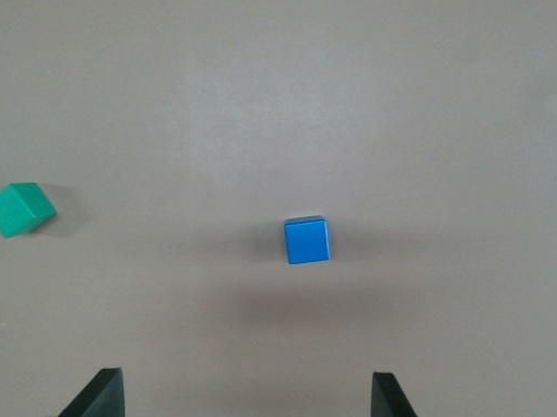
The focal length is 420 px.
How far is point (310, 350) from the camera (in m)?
0.58
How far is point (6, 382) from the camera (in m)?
0.59
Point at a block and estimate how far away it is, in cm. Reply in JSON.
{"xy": [20, 207], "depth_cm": 50.1}
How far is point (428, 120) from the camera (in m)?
0.53
